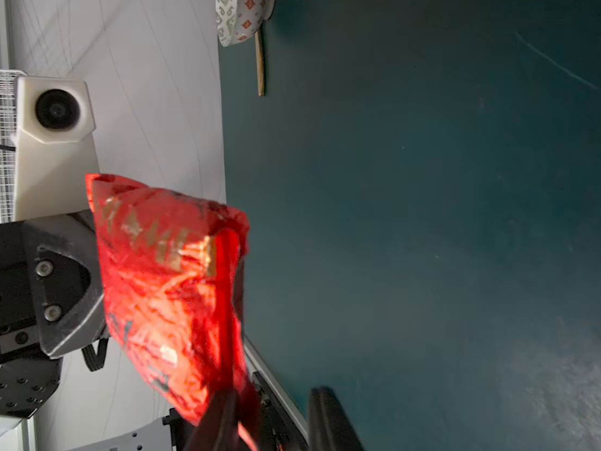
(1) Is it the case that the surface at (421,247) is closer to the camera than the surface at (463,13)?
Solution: no
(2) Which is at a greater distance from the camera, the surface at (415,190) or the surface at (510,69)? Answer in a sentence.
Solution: The surface at (415,190) is the more distant one.
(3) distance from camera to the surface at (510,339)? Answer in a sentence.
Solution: That's 7.6 inches.
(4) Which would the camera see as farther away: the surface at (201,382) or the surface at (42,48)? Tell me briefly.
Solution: Farther: the surface at (42,48)
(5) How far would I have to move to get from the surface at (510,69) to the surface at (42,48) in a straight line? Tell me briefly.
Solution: About 30.3 inches apart.
